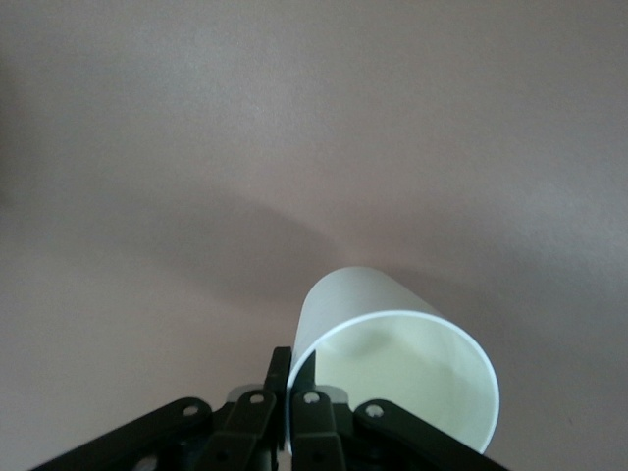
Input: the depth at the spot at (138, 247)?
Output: 27.9 centimetres
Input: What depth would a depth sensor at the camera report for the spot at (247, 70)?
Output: 24.6 centimetres
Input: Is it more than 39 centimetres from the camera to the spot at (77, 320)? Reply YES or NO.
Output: NO
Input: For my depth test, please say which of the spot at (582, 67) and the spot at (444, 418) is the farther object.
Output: The spot at (582, 67)
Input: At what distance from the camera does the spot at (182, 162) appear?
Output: 26.2 centimetres
